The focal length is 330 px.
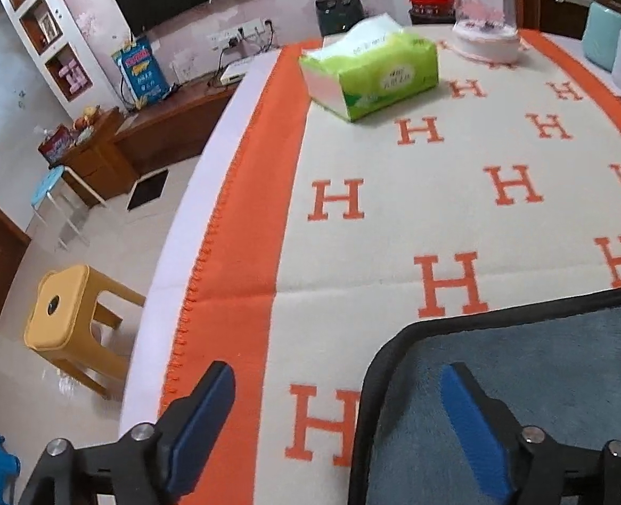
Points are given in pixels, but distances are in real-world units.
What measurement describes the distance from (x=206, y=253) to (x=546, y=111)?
388mm

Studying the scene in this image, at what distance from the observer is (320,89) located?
13.31 inches

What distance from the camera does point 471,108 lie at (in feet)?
0.99

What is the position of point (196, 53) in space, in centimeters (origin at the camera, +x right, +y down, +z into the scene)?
(-71.6, -123.0, 165.7)

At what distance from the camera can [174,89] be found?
1773 millimetres

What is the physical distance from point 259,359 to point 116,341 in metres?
1.36

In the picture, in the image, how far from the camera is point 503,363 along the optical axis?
14.8 centimetres

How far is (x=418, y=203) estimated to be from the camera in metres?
0.24

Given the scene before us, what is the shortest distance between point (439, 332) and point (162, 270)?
232mm

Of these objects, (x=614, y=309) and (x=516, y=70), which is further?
(x=516, y=70)

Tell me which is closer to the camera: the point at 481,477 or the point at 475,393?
the point at 481,477

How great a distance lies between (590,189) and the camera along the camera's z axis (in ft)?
0.67

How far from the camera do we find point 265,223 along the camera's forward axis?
269 millimetres

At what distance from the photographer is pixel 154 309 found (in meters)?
0.25

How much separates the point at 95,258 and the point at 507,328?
2019 mm

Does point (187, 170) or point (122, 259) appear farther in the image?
point (187, 170)

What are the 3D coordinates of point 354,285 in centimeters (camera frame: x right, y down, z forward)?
(2.9, 2.2, 21.3)

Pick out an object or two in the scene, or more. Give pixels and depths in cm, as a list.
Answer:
- orange-and-cream H-patterned blanket (443,177): 25.0 cm
